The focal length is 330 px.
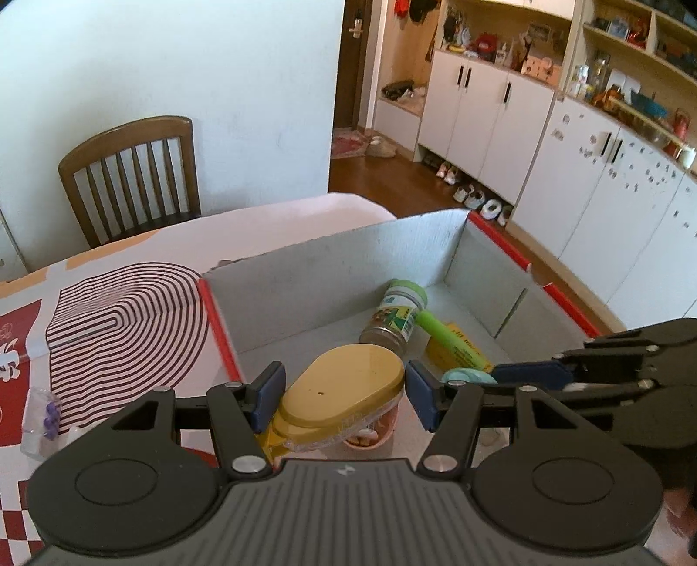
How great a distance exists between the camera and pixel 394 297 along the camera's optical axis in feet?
1.052

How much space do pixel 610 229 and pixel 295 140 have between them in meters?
1.609

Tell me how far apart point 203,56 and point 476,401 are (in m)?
1.098

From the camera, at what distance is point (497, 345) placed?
1.128 feet

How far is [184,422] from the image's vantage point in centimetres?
8.5

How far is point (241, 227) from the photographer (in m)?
0.446

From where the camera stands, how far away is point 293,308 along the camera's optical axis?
0.302 m

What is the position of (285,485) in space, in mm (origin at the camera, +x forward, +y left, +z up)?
(54, 11, -37)

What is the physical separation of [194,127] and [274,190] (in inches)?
16.64

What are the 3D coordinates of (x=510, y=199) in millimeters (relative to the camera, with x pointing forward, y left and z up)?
(1826, -1055, 578)

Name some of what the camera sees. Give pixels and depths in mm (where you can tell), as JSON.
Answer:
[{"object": "yellow-lidded container", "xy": [344, 388], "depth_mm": 137}, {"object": "green-capped spice jar", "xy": [394, 314], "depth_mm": 304}, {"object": "green marker", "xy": [449, 333], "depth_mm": 293}, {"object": "yellow packet", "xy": [441, 353], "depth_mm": 308}, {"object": "small clear bag", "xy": [42, 418]}, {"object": "wooden chair", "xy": [131, 174], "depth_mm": 859}]

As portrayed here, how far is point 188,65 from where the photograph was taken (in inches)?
28.91

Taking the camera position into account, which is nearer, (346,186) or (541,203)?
(541,203)

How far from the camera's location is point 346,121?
2.831 m

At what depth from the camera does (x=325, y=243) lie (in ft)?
0.893

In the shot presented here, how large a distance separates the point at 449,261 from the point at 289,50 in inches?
37.36

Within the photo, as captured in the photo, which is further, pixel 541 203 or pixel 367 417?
pixel 541 203

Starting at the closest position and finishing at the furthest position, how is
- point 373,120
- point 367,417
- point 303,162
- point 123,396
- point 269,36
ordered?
point 367,417, point 123,396, point 269,36, point 303,162, point 373,120
